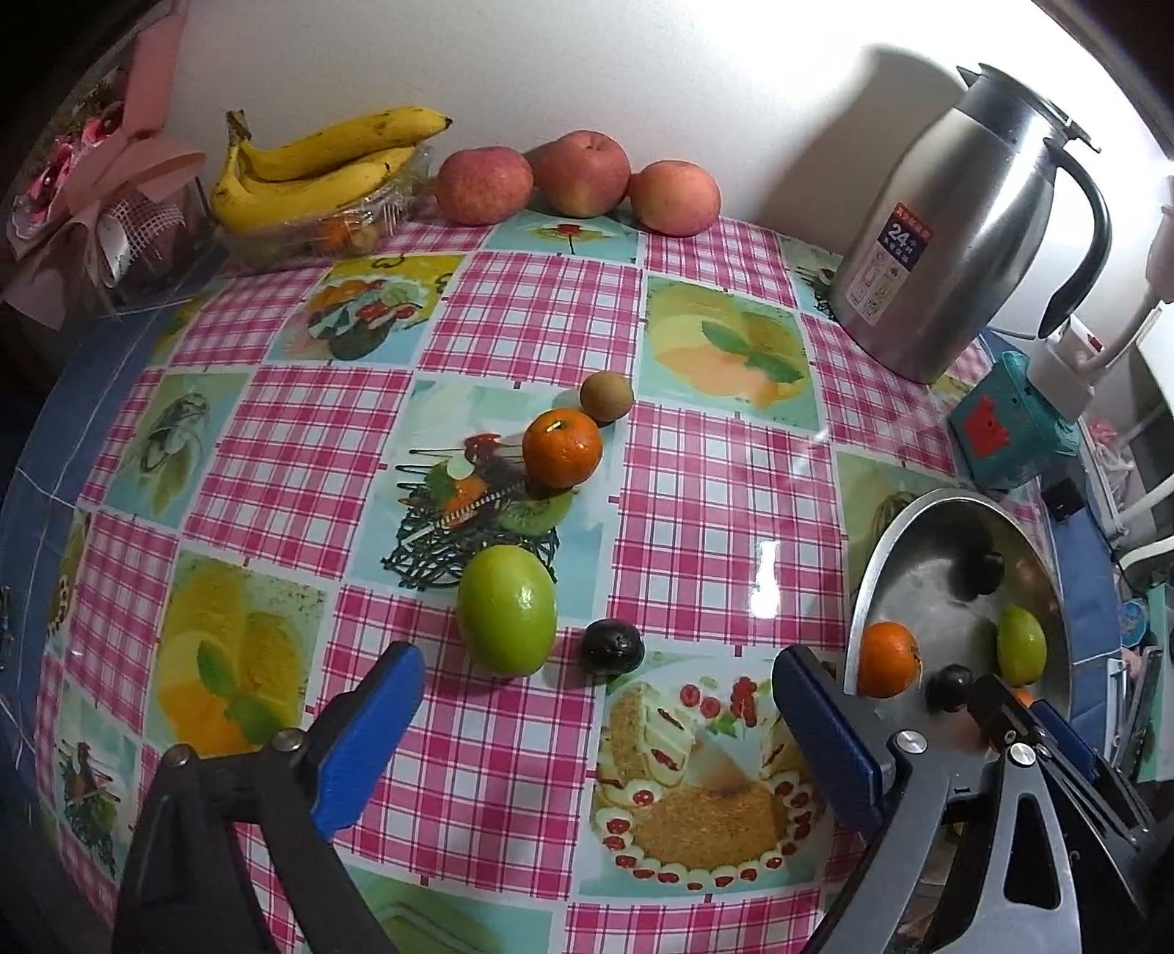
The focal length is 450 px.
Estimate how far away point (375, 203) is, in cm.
24.0
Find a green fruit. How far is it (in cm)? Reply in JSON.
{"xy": [507, 617], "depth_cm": 15.4}
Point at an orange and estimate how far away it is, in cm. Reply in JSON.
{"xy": [560, 445], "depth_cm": 19.0}
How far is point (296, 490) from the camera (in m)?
0.199
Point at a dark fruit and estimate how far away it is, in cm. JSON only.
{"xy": [613, 647], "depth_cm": 16.5}
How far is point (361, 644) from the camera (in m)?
0.175
